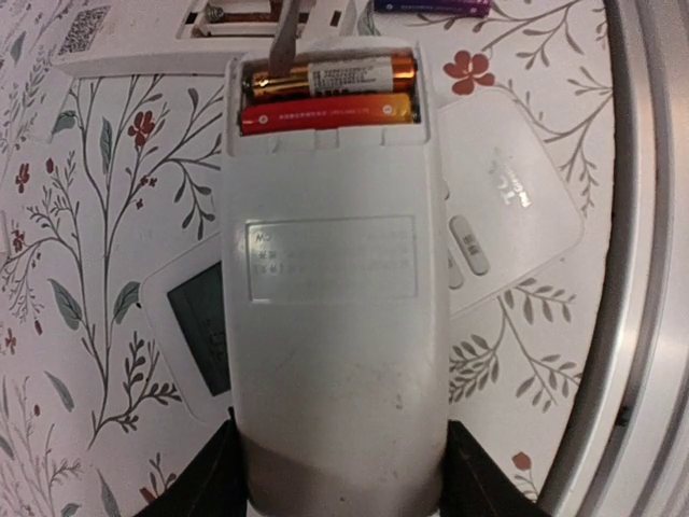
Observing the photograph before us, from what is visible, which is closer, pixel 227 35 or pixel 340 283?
pixel 340 283

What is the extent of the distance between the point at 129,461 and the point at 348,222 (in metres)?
0.147

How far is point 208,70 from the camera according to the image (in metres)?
0.124

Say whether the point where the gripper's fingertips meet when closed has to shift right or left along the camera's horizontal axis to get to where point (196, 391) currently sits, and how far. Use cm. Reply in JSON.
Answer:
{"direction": "left", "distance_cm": 4.7}

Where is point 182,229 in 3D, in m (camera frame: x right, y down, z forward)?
(-0.059, -0.009, 0.127)

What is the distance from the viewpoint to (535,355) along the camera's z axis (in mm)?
105

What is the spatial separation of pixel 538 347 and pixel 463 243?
46 mm

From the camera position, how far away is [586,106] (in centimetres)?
10.5

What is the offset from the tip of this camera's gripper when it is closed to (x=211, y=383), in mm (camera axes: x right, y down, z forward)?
(-41, -11, 13)

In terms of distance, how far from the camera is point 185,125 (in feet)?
0.427

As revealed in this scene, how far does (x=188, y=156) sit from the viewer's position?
0.422 feet

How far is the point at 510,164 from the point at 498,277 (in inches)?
1.26

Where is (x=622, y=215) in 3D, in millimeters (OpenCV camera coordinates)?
(97, -13, 101)

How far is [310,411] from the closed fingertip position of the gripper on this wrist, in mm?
23

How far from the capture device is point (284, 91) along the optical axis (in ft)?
0.294

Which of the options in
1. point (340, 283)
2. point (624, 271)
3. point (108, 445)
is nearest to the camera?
point (340, 283)

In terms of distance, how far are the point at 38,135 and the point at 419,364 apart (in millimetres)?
219

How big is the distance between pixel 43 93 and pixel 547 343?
0.274 meters

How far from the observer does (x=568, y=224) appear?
0.091m

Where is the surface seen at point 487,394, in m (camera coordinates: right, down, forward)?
(0.047, 0.046, 0.107)

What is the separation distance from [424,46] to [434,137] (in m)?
0.059

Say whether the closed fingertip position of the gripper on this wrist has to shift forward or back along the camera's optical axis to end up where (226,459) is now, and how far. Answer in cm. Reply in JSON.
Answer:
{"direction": "back", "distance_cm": 1.9}

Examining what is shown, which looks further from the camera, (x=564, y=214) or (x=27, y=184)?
(x=27, y=184)

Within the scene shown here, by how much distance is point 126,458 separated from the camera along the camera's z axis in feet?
0.421

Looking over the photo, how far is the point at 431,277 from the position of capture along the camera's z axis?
0.257 ft

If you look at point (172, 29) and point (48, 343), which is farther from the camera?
point (48, 343)

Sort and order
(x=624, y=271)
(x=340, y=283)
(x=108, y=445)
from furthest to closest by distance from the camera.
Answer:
1. (x=108, y=445)
2. (x=624, y=271)
3. (x=340, y=283)
